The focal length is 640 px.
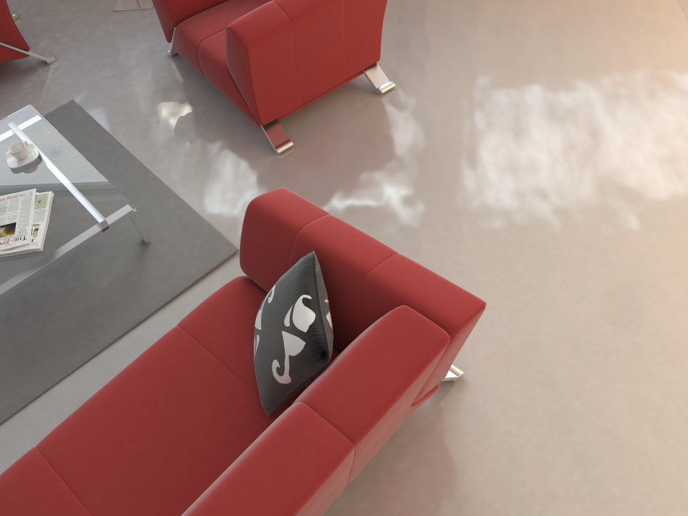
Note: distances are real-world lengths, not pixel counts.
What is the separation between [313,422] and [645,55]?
3087 mm

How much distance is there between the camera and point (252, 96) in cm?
321

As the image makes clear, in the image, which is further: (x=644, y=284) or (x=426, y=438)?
(x=644, y=284)

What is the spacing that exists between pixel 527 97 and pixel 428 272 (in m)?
1.91

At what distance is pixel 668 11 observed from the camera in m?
3.86

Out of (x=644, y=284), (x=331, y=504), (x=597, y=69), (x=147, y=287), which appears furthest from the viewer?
(x=597, y=69)

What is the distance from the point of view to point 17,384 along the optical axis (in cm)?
269

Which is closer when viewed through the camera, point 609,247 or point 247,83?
point 609,247

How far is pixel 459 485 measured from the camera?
227 centimetres

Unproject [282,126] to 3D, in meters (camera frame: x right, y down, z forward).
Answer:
(-0.34, -0.73, 3.55)

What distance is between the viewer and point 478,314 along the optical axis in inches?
74.4

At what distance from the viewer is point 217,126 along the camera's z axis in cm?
360

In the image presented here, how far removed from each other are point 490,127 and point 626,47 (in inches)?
41.6

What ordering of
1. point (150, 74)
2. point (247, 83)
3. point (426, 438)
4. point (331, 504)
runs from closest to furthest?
point (331, 504) < point (426, 438) < point (247, 83) < point (150, 74)

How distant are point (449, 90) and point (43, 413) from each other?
2.60 meters

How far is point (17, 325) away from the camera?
2872 millimetres

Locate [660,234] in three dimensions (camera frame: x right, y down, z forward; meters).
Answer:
(1.41, -0.11, 2.85)

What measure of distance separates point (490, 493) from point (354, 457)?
0.74m

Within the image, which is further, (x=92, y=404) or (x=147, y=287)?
(x=147, y=287)

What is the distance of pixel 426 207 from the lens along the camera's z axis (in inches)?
121

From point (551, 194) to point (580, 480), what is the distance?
137cm

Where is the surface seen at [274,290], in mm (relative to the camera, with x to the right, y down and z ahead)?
(-227, 108, 2108)

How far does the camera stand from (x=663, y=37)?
12.2 feet
